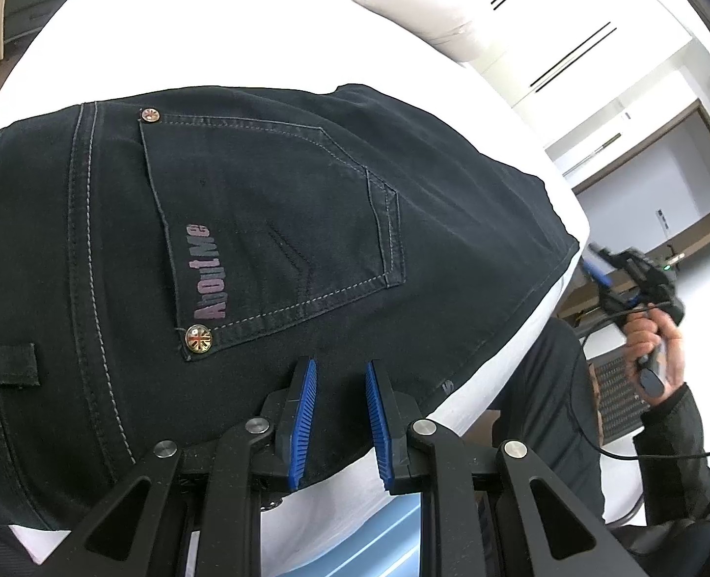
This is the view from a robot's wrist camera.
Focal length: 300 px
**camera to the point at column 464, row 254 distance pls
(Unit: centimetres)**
20.9 cm

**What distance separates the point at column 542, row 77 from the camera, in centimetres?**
165.8 cm

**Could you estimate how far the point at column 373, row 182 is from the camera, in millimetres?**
193 mm

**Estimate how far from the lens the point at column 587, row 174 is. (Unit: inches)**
71.3 in

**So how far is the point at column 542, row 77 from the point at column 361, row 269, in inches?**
107.1 in

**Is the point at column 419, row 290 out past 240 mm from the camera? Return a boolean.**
false

